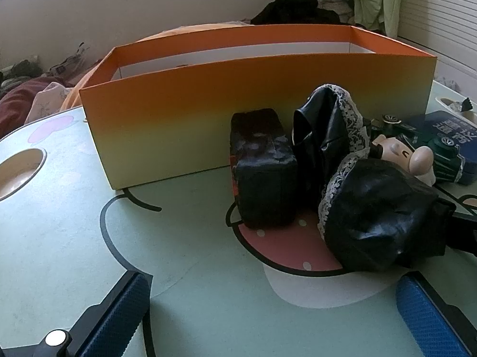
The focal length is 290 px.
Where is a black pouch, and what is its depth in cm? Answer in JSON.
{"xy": [263, 177], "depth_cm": 12.2}
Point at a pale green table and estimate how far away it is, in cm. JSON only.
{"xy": [34, 206], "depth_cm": 15.5}
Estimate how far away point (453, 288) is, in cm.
11.2
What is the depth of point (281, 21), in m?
1.129
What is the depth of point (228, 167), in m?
0.184
